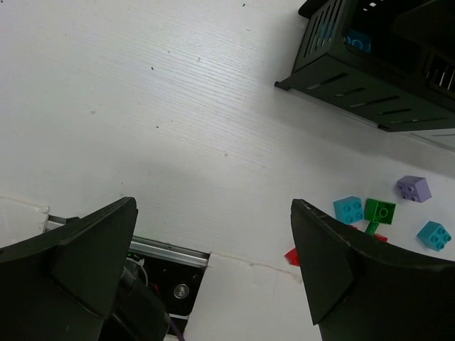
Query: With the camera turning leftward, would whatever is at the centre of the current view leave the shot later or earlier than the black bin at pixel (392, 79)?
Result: later
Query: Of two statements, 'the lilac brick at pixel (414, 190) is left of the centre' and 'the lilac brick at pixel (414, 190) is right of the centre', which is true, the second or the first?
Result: the second
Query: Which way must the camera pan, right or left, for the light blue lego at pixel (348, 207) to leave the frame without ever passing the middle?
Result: left
